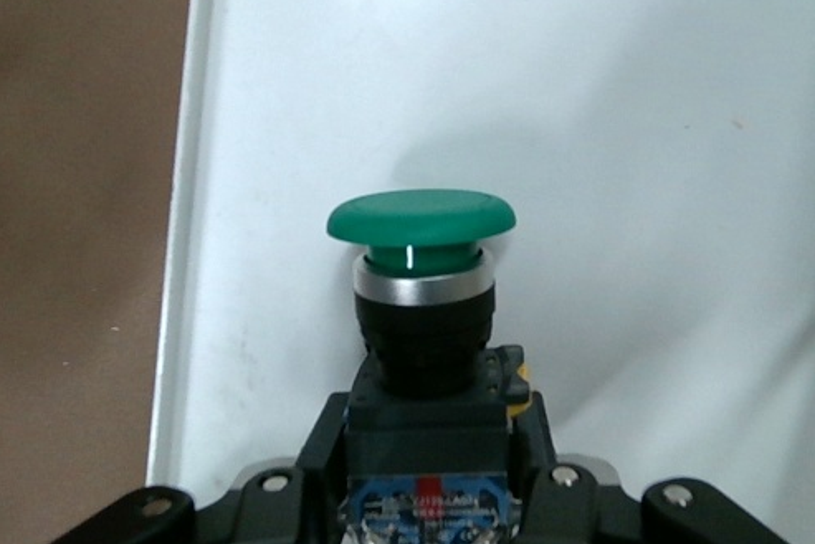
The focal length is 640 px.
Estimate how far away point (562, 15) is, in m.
0.195
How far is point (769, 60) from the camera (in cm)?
19.8
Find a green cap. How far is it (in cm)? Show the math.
Position in the image: (419, 230)
Endpoints: (328, 232), (503, 232)
Size in the image = 503 - 328 = 175 px
Physical size ≈ 3.6 cm
Depth = focal length × physical size / size in the image = 640 × 3.6 / 175 = 13.2 cm
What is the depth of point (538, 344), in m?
0.210
